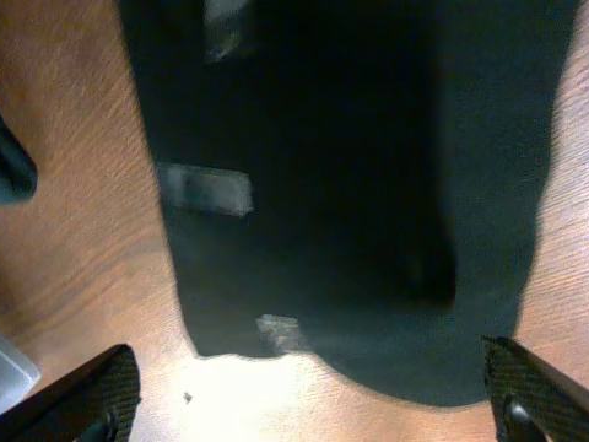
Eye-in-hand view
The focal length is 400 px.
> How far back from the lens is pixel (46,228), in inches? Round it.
9 inches
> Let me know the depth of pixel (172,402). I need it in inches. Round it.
12 inches
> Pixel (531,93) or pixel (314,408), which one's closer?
pixel (531,93)
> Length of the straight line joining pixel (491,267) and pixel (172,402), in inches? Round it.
10 inches
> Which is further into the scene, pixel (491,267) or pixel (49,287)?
pixel (49,287)
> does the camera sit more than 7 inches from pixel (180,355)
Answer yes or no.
yes
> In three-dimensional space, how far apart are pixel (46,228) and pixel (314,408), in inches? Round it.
8 inches
